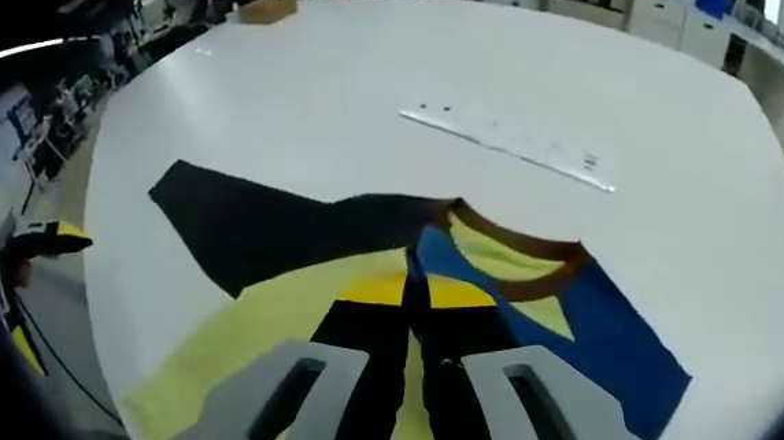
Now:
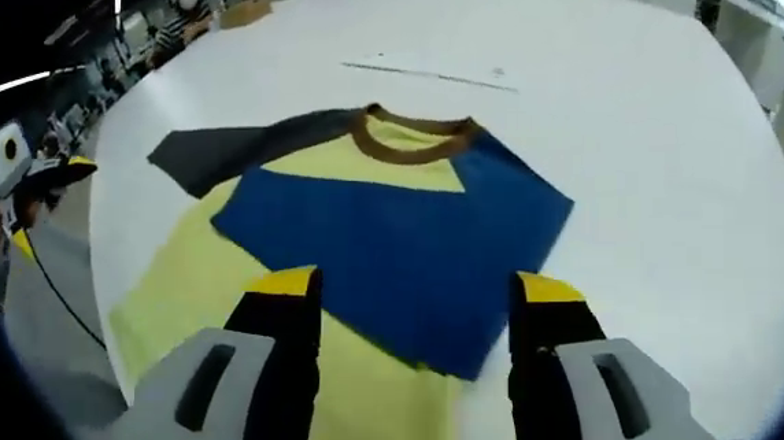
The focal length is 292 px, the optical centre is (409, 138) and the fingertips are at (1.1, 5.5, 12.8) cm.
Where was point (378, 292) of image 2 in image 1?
out of view
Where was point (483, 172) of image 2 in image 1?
[592, 314]
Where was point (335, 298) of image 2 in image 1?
out of view
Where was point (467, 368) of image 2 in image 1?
out of view
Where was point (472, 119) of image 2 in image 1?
[581, 244]
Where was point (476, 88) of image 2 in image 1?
[562, 180]
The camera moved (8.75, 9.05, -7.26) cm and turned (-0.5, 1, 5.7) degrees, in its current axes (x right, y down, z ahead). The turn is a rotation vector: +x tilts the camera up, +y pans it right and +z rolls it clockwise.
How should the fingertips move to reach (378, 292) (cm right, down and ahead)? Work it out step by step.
Same point in image 1: out of view, so can't triangulate
Depth by eye ≈ 17.5 cm
Right of the camera ≈ -2.0 cm
Down from the camera ≈ 10.3 cm
Offset = (right, down, depth) - fingertips = (-2.0, 10.3, 17.5) - (1.1, 5.5, 12.8) = (-3.1, 4.8, 4.7) cm
Is that point where the fingertips would close? no
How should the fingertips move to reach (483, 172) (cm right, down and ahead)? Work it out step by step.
Same point in image 1: (592, 314)
Lens distortion: too large to triangulate
Depth by eye ≈ 24.1 cm
Right of the camera ≈ 6.3 cm
Down from the camera ≈ 2.8 cm
Offset = (right, down, depth) - fingertips = (6.3, 2.8, 24.1) - (1.1, 5.5, 12.8) = (5.2, -2.7, 11.3) cm
Is that point where the fingertips would close? no
